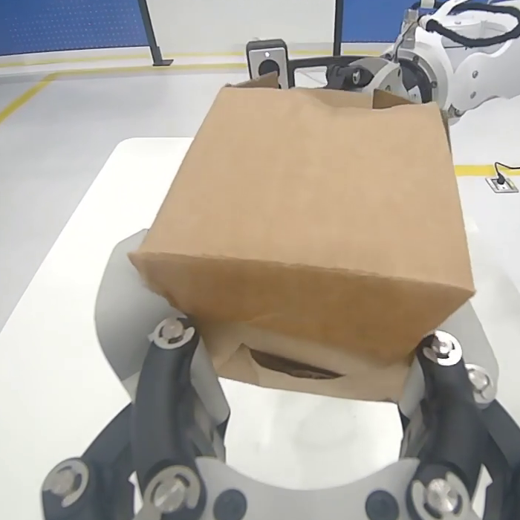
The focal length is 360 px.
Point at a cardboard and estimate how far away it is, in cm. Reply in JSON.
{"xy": [307, 227], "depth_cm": 8.1}
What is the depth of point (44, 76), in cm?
272.2
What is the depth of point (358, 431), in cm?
31.6
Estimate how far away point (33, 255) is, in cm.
131.6
